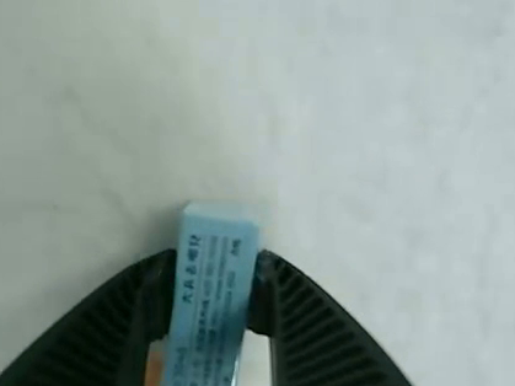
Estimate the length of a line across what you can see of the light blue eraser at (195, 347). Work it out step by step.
True size ≈ 1.7 cm
Edges: (165, 343), (240, 353)
Size in pixels = √((240 − 165)² + (353 − 343)²) = 76 px
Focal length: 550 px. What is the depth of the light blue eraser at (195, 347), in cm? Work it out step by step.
Depth = focal length × true size / size in pixels = 550 × 1.7 / 76 = 12.3 cm
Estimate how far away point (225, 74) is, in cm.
14.1
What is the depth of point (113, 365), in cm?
9.6
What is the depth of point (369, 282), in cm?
14.9
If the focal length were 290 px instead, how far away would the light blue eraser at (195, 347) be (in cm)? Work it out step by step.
Depth = focal length × true size / size in pixels = 290 × 1.7 / 76 = 6.5 cm
